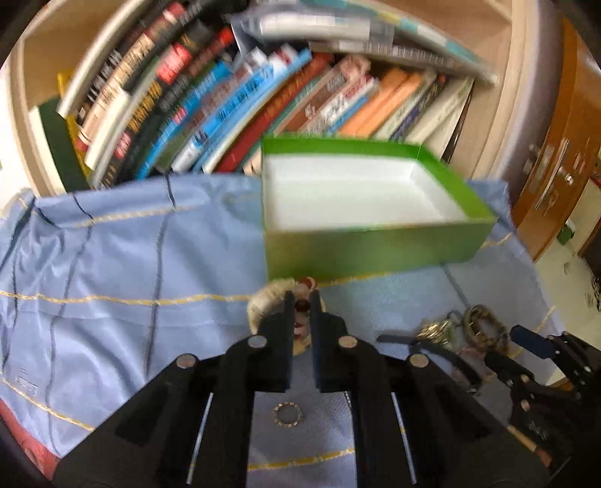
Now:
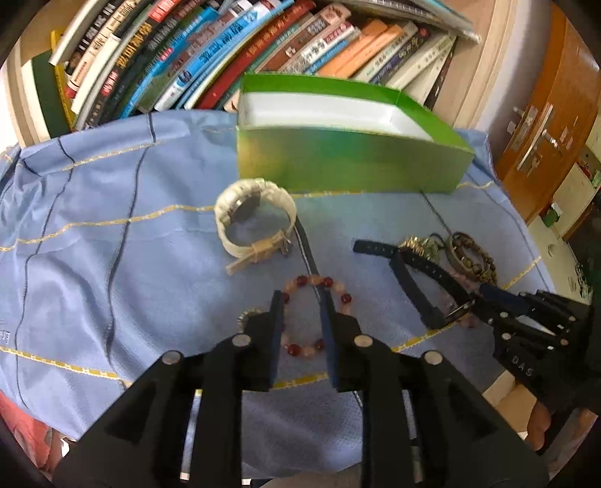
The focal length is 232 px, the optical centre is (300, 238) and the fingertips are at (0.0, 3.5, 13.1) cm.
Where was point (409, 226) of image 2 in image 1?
[428, 307]
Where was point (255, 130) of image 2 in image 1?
[281, 234]
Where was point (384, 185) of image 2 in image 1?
[407, 266]
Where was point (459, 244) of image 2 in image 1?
[475, 318]
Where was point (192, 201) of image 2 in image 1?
[219, 287]
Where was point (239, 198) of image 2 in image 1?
[271, 301]
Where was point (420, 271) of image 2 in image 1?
[437, 354]
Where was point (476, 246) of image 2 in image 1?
[491, 316]
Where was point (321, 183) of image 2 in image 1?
[346, 270]
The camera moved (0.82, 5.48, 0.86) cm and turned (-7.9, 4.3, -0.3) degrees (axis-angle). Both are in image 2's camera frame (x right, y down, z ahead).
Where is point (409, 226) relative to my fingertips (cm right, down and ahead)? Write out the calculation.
Match in image 1: (428, 307)
Lens distortion: too large to triangulate
Depth ≈ 21.4 cm
Right of the camera ≈ 10.9 cm
Down from the camera ≈ -1.2 cm
Offset = (right, down, depth) - fingertips = (10.9, -1.2, 21.4) - (0.0, 3.5, 13.1) = (10.9, -4.7, 8.3) cm
Between the fingers? no
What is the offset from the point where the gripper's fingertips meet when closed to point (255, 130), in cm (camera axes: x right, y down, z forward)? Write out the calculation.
Match in image 1: (281, 234)
Lens distortion: too large to triangulate
Depth ≈ 15.8 cm
Right of the camera ≈ -3.4 cm
Down from the camera ≈ -8.1 cm
Offset = (right, down, depth) - fingertips = (-3.4, -8.1, 15.8) - (0.0, 3.5, 13.1) = (-3.4, -11.6, 2.7) cm
Between the fingers? no
